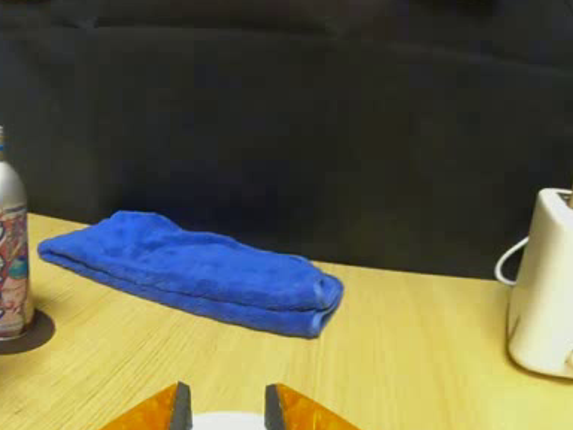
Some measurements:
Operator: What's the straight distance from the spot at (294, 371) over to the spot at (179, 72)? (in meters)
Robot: 0.392 meters
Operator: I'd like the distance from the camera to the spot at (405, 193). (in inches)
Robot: 21.3 inches
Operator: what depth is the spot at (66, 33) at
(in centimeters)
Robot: 52.5 centimeters
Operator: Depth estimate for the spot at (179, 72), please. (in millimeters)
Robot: 523 millimeters
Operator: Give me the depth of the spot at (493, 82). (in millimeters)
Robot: 457 millimeters
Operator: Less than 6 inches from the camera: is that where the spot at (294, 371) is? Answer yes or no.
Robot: no
